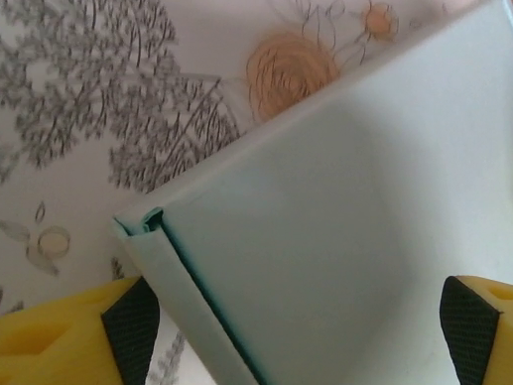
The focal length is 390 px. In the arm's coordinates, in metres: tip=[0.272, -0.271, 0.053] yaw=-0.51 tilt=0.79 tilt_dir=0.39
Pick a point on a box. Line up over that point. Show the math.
Box: at (371, 212)
Going straight down, the gripper lands at: (301, 294)
Gap right in the image ≈ 0.020 m
Gap up in the image ≈ 0.019 m
Image right, in the arm's axes = (cos(yaw), sin(yaw)) = (cos(-0.51), sin(-0.51)) = (0.873, -0.488)
Image up, in the arm's axes = (-sin(yaw), cos(yaw)) = (0.488, 0.873)
Move = gap right × image right + gap up × image up = 0.020 × (0.873, -0.488) + 0.019 × (0.488, 0.873) = (0.027, 0.007) m
Goal = tip + move = (0.272, -0.271) + (0.027, 0.007) = (0.299, -0.264) m
Distance to move = √(0.027² + 0.007²) = 0.028 m
Lined up before the move (within 0.02 m)? 0.028 ≥ 0.02, so no
